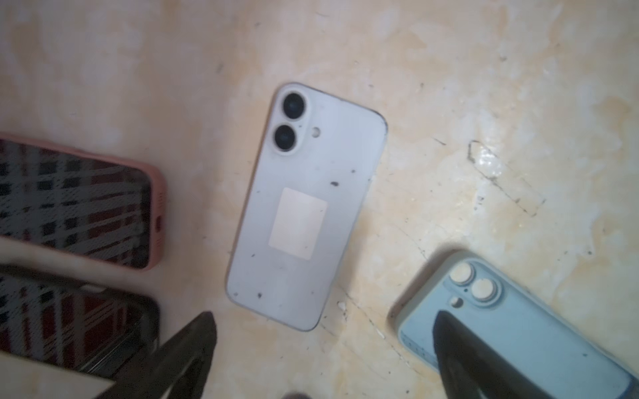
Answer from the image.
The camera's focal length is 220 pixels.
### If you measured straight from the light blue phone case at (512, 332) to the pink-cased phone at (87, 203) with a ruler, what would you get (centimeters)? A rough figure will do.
around 30cm

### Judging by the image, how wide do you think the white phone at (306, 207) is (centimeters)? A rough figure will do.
around 7cm

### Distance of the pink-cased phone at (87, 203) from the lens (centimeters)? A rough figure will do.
around 16cm

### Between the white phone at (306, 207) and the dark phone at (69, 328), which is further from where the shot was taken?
the dark phone

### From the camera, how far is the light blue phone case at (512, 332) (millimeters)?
around 146mm

